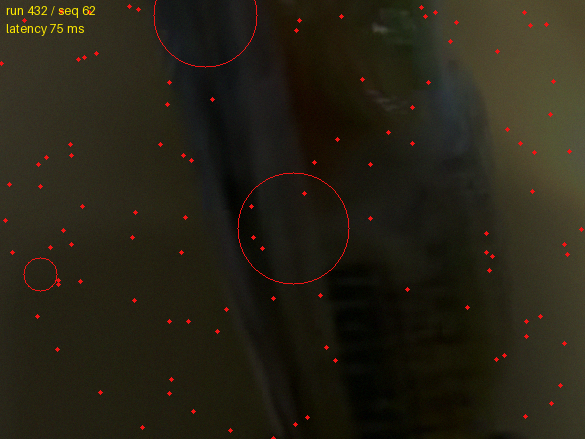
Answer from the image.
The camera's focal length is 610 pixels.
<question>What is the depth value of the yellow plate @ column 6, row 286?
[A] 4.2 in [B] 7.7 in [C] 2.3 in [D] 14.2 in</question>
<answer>[A]</answer>
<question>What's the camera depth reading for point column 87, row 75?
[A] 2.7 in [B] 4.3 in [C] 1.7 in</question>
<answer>[B]</answer>
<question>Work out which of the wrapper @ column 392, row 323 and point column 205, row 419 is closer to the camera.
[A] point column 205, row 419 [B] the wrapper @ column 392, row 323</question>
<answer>[B]</answer>
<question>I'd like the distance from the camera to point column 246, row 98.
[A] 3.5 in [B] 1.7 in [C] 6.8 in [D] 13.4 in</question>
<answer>[A]</answer>
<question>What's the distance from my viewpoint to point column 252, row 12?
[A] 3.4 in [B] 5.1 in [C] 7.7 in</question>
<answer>[A]</answer>
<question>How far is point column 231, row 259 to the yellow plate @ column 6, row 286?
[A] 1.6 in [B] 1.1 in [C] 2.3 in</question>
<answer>[A]</answer>
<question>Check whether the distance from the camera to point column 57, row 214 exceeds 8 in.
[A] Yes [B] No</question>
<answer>[B]</answer>
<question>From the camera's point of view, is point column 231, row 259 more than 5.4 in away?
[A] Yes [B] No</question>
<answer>[B]</answer>
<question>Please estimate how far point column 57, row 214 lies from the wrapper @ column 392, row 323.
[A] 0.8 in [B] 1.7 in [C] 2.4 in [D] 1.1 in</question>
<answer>[C]</answer>
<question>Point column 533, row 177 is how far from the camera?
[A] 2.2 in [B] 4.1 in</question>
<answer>[B]</answer>
